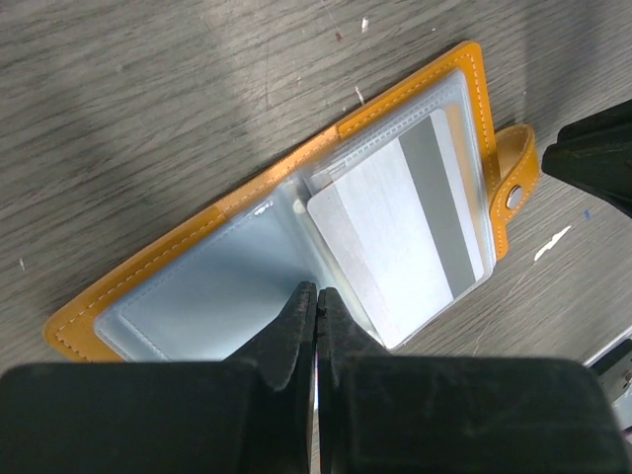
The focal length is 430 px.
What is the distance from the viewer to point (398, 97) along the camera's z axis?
13.6 centimetres

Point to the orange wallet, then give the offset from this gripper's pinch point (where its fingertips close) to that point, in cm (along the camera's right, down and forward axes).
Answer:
(150, 259), offset (-4.6, -1.3, -2.9)

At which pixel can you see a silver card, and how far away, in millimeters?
(387, 248), 150 millimeters

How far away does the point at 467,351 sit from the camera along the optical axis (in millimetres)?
234

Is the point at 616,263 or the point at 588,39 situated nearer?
the point at 588,39

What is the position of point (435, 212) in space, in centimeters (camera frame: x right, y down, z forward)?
(4.3, -0.9, 15.4)

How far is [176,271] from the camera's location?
0.123 meters

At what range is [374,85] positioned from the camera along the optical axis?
133mm

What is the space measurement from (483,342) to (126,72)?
0.716 feet

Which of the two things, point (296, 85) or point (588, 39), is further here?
point (588, 39)

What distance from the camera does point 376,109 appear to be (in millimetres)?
134

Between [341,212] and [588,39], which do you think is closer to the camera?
[341,212]

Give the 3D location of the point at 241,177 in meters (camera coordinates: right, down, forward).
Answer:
(-0.022, -0.018, 0.126)

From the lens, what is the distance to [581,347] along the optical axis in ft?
1.026

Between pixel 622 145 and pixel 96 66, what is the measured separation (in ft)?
0.516

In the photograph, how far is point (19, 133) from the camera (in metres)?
0.096

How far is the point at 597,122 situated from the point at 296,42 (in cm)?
11.8

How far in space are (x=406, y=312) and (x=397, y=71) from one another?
0.091 m

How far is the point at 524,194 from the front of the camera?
0.167 meters
